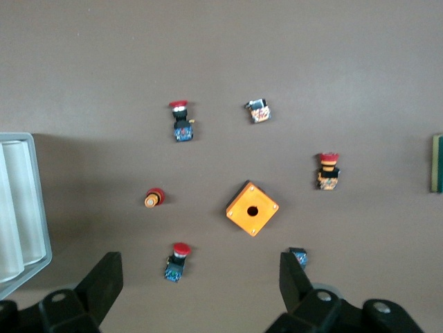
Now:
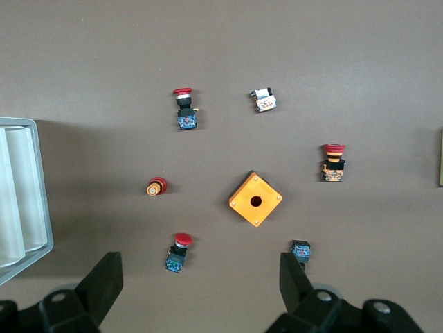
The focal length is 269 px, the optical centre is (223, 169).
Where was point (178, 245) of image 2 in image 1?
[176, 254]
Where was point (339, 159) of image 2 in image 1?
[333, 167]
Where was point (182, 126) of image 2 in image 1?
[178, 138]
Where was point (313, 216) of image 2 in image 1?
[309, 223]
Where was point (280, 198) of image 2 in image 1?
[276, 207]
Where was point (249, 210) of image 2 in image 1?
[246, 220]
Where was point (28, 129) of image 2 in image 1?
[25, 143]
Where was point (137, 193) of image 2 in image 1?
[135, 204]
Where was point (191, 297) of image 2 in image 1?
[190, 305]
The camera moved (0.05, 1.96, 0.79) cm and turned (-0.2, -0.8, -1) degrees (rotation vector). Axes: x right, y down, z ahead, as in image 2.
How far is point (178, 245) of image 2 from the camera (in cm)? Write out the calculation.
In image 1: (176, 254)
Lens distortion: small
Without the rotation = (176, 254) rotated by (0.2, 0.8, 1) degrees = (178, 252)
Shift in y = 252 - 245 = 7 px, too small to triangulate
Depth by eye ≈ 57.0 cm
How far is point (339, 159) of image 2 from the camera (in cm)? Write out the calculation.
In image 1: (333, 167)
Lens distortion: small
Without the rotation = (333, 167) rotated by (0.2, 0.8, 1) degrees = (337, 168)
Shift in y = 168 - 159 = 9 px, too small to triangulate
Depth by eye ≈ 53.9 cm
